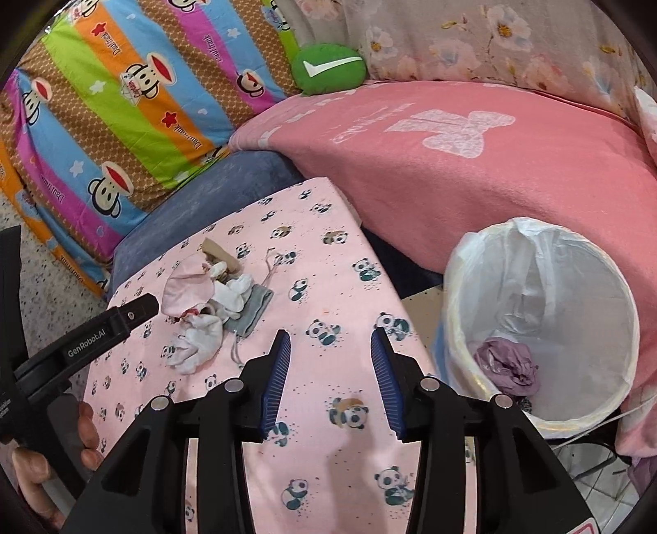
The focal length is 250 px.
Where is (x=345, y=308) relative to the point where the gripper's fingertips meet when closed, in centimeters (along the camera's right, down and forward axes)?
(1.5, -0.3, 13.8)

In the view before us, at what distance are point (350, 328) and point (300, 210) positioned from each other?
0.25 meters

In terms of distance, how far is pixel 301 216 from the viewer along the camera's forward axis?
16.11 inches

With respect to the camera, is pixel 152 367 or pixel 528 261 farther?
pixel 152 367

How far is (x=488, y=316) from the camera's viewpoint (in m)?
0.35

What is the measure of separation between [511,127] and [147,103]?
3.645ft

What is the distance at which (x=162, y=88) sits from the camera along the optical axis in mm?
591

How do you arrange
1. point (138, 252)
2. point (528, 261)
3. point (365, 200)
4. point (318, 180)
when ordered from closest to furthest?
1. point (528, 261)
2. point (318, 180)
3. point (365, 200)
4. point (138, 252)

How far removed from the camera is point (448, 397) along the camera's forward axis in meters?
0.07

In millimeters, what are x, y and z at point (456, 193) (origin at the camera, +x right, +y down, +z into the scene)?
(187, -122, 329)

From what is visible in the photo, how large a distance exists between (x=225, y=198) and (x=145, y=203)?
1.459 ft

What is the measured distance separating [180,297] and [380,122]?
20.41 inches

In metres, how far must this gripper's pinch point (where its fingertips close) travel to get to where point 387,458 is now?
0.12

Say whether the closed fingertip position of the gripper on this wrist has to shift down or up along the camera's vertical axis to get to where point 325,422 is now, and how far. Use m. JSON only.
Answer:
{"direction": "down", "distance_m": 0.090}

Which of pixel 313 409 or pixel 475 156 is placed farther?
pixel 475 156

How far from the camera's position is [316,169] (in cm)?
60.9

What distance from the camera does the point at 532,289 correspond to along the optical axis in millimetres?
282

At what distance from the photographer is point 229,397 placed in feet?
0.23

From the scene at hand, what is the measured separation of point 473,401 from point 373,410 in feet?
0.45

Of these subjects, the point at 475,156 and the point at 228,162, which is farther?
the point at 228,162

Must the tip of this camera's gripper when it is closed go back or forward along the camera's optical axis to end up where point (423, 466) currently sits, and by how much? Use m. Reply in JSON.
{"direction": "back", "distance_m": 0.080}

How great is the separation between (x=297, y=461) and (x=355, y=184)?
501 mm

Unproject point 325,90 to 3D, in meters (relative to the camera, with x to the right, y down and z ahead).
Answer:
(-0.020, -0.863, 0.950)

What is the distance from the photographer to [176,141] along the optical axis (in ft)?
2.50

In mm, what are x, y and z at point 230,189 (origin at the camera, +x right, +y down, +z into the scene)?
(-302, -263, 696)

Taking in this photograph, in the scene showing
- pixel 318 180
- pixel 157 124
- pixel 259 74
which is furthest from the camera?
pixel 259 74

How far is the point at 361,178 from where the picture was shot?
0.49 metres
